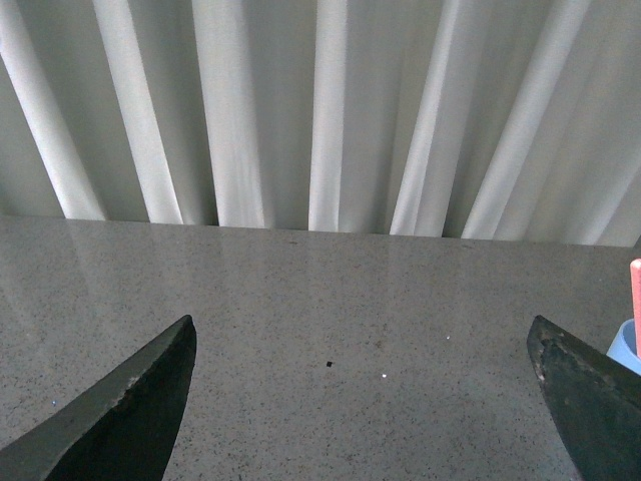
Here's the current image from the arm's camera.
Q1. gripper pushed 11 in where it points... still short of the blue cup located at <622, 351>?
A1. no

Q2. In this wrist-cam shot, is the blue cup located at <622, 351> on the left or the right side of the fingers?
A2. right

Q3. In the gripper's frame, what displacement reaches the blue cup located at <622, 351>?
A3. 9.1 in right, 6.3 in down, 6.0 in forward

